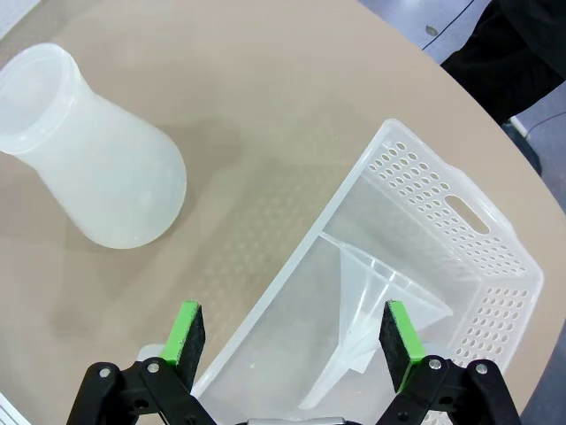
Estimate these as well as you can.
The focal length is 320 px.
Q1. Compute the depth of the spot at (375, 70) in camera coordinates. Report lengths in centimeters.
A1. Approx. 30.5 cm

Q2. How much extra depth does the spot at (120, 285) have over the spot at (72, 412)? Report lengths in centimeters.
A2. Approx. 17.5 cm

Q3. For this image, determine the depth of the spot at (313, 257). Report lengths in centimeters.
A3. Approx. 27.0 cm

